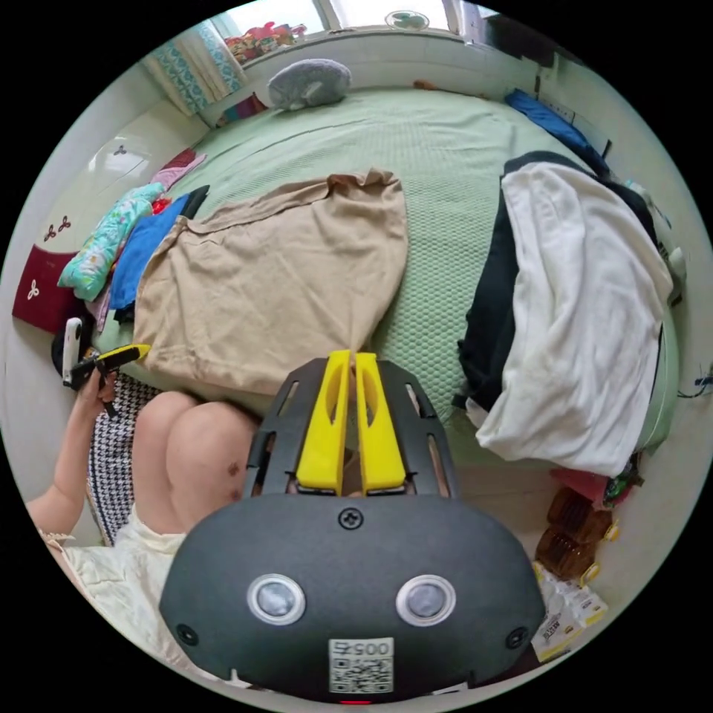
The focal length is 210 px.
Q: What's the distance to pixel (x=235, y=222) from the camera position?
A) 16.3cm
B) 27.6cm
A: B
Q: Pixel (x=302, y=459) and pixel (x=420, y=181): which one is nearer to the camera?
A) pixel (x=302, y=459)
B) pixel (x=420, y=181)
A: A
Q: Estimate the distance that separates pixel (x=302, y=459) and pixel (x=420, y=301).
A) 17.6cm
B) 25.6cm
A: A
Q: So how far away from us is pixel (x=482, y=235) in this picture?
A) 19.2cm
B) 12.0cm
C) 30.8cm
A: A
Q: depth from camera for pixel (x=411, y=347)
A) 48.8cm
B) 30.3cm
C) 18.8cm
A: C
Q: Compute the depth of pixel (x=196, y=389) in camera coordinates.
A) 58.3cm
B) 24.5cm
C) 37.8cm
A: B
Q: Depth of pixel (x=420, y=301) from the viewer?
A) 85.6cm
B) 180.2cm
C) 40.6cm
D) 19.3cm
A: D
